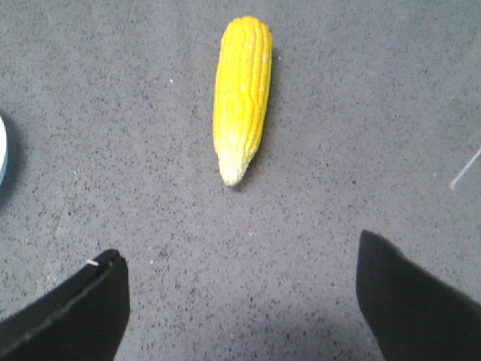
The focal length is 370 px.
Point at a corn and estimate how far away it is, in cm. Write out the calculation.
Position in the image: (243, 80)
Edge pixels: (215, 98), (266, 104)
Size in the image = √((266 - 215)² + (104 - 98)²) = 51 px
Real size ≈ 4.5 cm
Depth = focal length × real size / size in the image = 370 × 4.5 / 51 = 32.6 cm
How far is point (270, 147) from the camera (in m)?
0.339
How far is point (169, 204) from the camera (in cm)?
30.2
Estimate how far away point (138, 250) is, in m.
0.279
